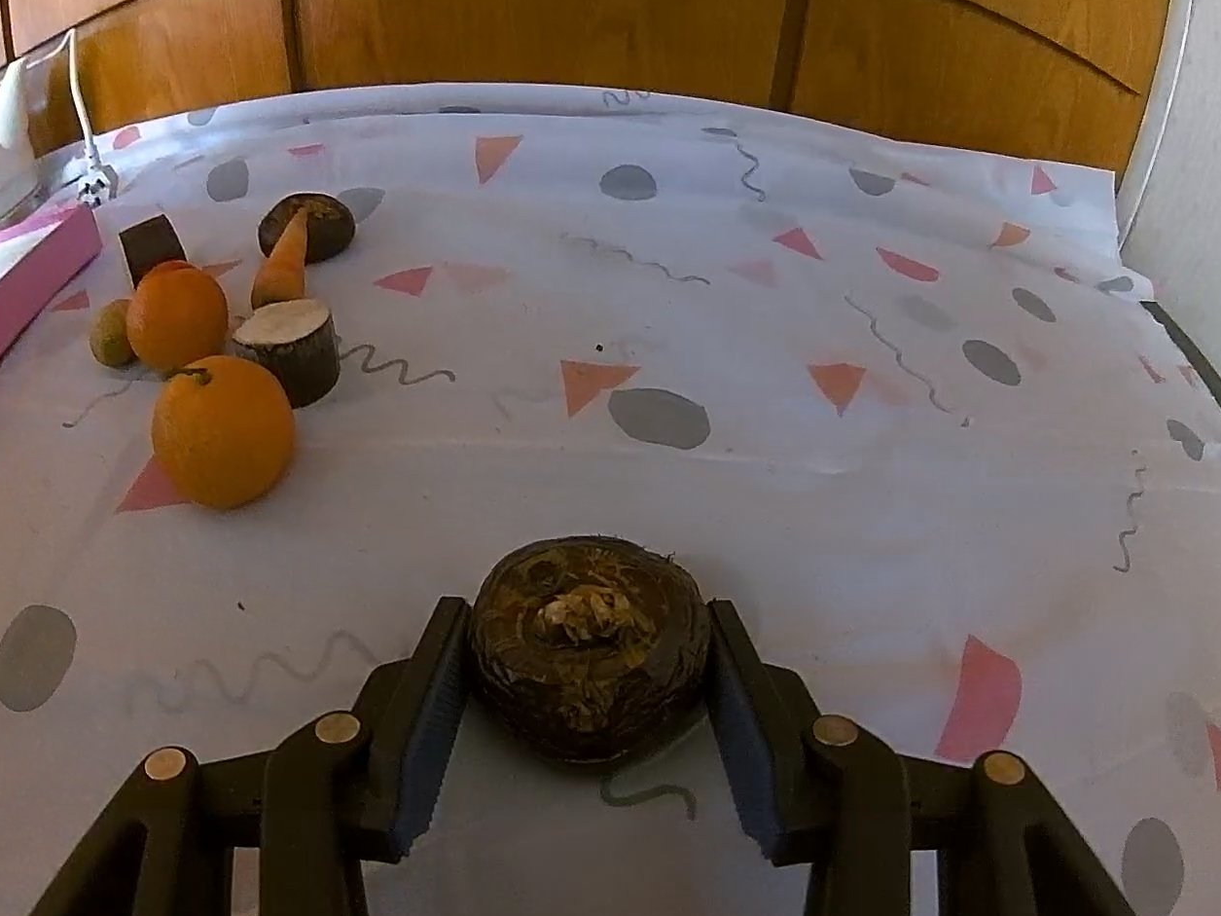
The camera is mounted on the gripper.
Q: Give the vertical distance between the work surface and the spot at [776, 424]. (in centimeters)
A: 0.0 cm.
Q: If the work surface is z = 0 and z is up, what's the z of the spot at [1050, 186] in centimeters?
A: 4.7 cm.
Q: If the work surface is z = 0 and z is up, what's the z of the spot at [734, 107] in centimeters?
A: 2.9 cm.
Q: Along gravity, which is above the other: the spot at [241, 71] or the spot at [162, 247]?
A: The spot at [241, 71].
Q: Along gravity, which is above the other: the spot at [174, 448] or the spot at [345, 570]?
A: The spot at [174, 448].
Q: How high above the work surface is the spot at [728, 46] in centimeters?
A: 7.6 cm.
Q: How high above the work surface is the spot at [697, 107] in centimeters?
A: 2.6 cm.
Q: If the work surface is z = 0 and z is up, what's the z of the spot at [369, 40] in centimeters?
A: 7.3 cm.
